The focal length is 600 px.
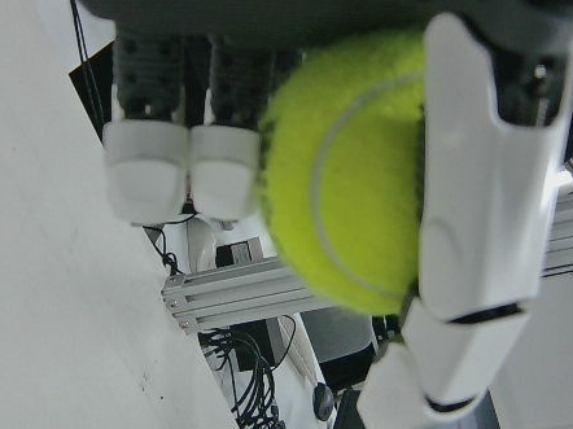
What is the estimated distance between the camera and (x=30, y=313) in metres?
0.467

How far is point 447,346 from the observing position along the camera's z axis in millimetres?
99

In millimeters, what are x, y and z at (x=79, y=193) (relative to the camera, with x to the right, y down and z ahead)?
(-199, -20, 570)

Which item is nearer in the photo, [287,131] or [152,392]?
[287,131]

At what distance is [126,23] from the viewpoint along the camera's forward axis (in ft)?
0.323

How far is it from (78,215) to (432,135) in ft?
1.712

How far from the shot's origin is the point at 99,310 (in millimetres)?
560

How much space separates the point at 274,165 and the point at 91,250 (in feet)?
1.620

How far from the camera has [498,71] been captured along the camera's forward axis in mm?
79

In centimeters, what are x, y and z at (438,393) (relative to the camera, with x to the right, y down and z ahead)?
(2.6, 3.1, 10.5)

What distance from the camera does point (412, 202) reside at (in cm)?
10.6

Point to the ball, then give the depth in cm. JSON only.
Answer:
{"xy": [346, 173], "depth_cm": 10.7}

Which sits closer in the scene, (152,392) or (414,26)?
(414,26)

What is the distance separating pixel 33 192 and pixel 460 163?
0.481m

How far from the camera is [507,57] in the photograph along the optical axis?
3.09 inches

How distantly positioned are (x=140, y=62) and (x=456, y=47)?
0.222 feet

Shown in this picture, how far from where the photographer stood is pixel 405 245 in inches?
4.29

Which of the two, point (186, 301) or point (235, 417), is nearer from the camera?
point (186, 301)
